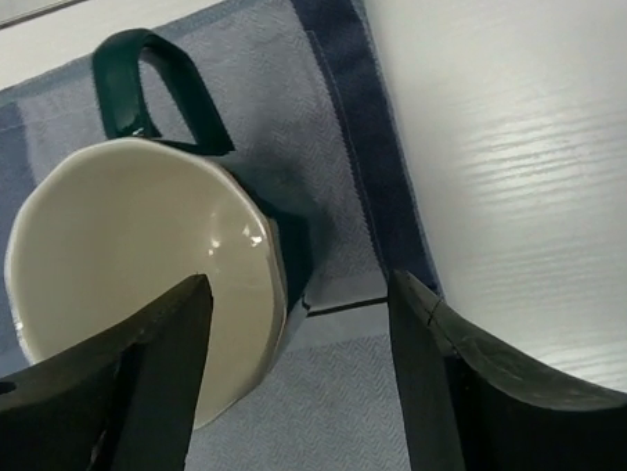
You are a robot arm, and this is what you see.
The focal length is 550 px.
more distant: point (457, 352) or point (349, 272): Point (349, 272).
point (32, 301) vs point (464, 269) farther: Point (464, 269).
sensor-to-point (339, 405) distance: 25.4 cm.
point (457, 352) / point (615, 198) distance: 17.2 cm.
